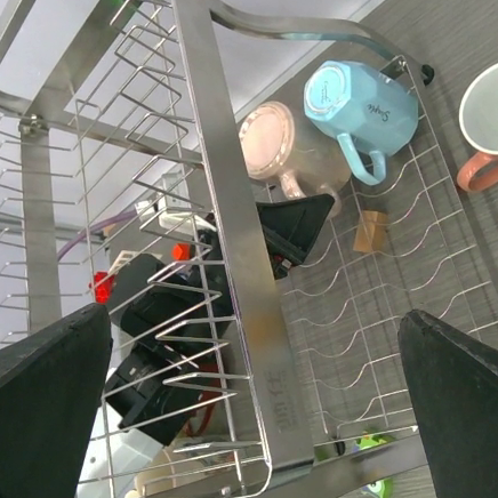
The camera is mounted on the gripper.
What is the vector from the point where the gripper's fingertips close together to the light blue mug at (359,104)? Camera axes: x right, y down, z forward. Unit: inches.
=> 3.7, -6.4, 12.7
